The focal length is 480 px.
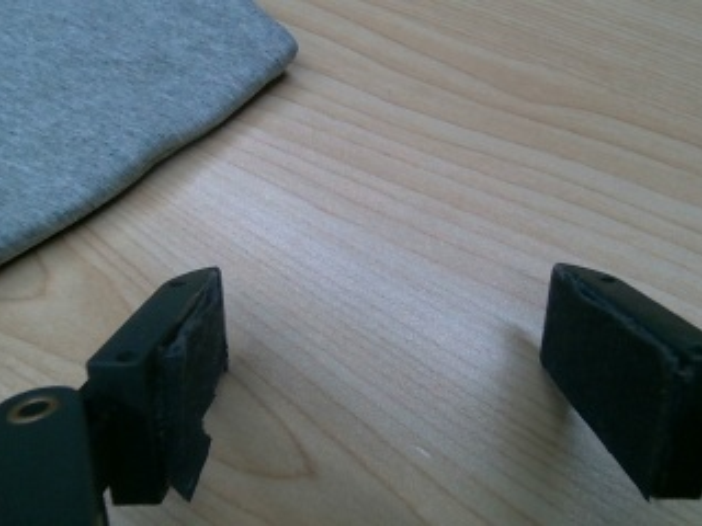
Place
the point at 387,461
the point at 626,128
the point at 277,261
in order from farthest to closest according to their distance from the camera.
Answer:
the point at 626,128, the point at 277,261, the point at 387,461

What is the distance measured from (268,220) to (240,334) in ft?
0.104

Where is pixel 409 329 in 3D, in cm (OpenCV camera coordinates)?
(1.3, 1.5, 10.9)

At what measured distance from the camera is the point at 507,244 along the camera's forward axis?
0.120 meters

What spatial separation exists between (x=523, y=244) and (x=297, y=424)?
70 millimetres

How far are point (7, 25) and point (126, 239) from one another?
96 millimetres

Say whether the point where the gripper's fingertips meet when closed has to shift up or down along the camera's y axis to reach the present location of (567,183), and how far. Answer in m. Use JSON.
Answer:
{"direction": "up", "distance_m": 0.028}

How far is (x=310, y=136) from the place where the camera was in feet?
0.454

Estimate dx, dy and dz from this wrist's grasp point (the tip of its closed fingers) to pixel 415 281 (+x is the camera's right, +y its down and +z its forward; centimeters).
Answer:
(0.8, -0.2, 0.3)

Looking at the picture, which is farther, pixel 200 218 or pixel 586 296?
pixel 200 218

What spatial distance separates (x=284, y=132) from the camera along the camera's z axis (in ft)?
0.456

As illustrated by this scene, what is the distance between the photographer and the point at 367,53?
157 mm

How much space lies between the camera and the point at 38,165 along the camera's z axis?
0.403 feet

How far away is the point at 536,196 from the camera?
0.418ft

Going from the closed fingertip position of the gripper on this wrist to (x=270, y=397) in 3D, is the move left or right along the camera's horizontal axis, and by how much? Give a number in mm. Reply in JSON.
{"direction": "left", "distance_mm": 24}

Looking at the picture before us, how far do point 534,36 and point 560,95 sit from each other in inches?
1.15

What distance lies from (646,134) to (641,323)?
0.313 ft

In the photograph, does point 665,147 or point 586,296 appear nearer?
point 586,296

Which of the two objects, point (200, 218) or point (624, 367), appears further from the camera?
point (200, 218)

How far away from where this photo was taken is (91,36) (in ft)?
0.479

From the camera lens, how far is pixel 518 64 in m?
0.154

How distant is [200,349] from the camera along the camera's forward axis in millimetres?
75

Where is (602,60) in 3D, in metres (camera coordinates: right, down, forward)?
(0.081, -0.066, 0.155)

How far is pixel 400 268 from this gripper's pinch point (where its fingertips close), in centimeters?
0.8

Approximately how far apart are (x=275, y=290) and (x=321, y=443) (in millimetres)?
37

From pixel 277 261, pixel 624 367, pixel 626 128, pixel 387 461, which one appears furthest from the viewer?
pixel 626 128

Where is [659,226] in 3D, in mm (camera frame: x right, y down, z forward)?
(79, -9, 123)
